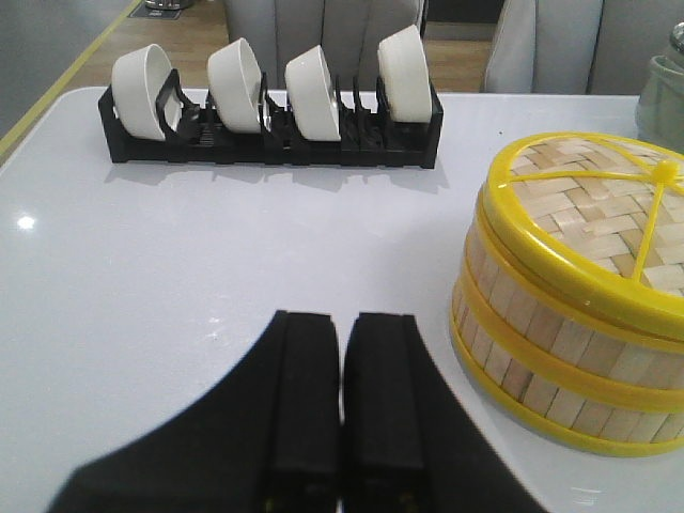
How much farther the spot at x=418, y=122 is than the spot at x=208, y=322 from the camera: 8.3 in.
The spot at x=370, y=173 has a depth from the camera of 25.8 in.
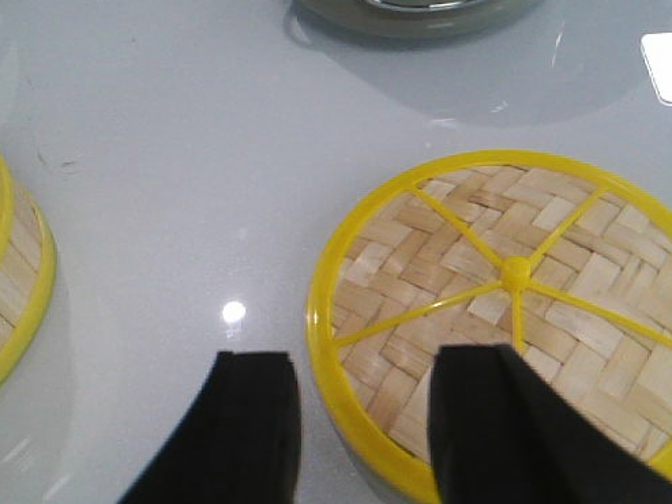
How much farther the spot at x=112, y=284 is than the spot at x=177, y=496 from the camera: 13.1 in.
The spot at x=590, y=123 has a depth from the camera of 17.6 in.
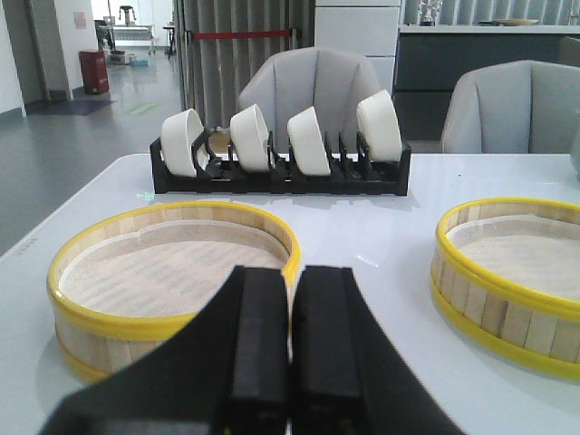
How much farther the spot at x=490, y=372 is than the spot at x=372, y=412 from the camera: 11.4 in.
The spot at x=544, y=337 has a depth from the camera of 13.7 in.
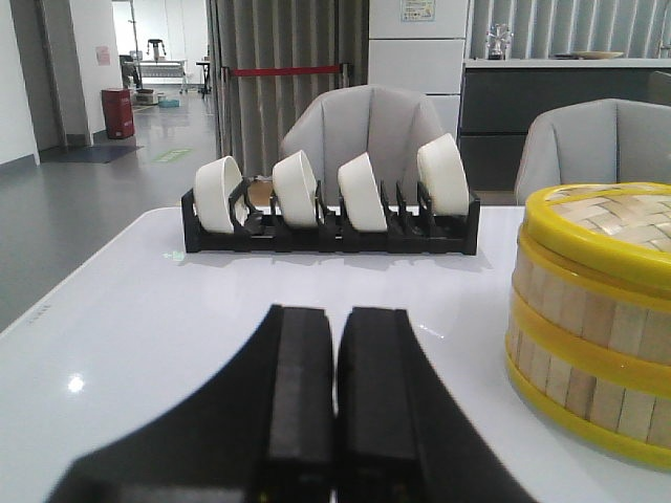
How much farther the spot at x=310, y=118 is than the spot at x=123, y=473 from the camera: 58.0 in.
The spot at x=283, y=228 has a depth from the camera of 28.6 in.
